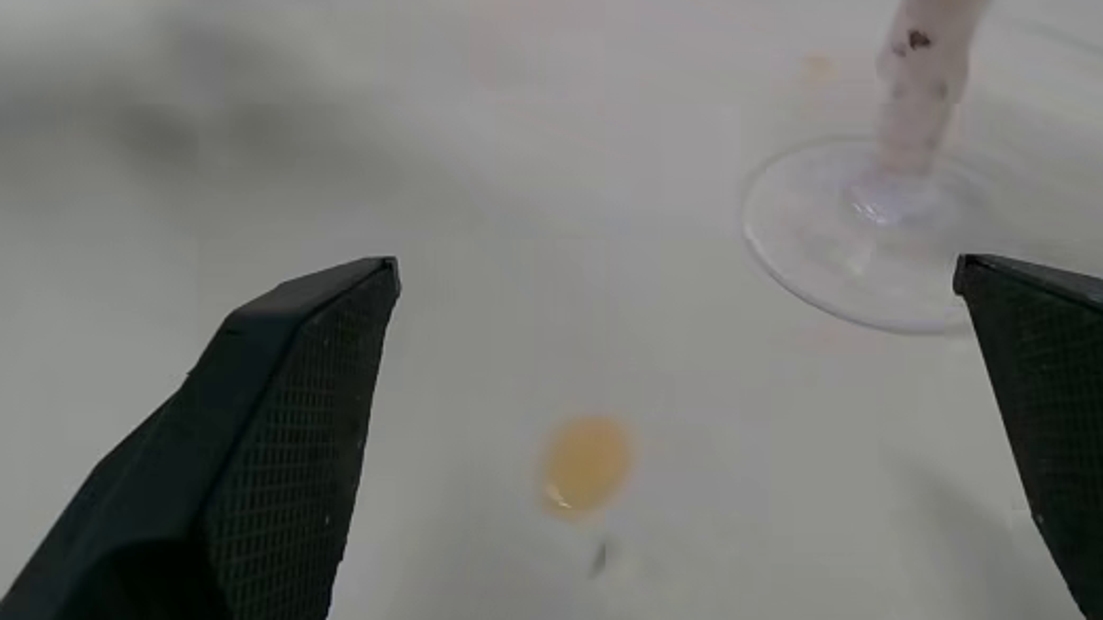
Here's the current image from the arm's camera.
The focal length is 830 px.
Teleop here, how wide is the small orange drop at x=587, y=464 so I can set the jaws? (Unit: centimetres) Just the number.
1.6
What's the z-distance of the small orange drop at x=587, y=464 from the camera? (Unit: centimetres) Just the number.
15.9
